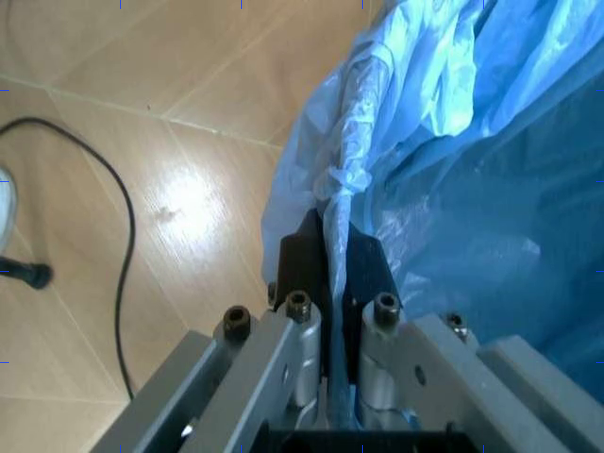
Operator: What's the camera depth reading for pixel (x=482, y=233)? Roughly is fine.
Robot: About 9 in.
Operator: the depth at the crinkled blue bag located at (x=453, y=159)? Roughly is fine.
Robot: About 9 in.
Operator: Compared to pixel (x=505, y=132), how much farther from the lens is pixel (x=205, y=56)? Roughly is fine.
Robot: About 16 in.
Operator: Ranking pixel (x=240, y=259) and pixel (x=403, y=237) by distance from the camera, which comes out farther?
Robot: Pixel (x=240, y=259).
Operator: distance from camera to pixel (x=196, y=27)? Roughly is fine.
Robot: About 24 in.
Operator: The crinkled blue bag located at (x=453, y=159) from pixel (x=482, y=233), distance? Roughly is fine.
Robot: About 2 in.
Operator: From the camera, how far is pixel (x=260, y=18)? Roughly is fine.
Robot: About 25 in.
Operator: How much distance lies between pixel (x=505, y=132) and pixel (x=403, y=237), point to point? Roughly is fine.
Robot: About 3 in.
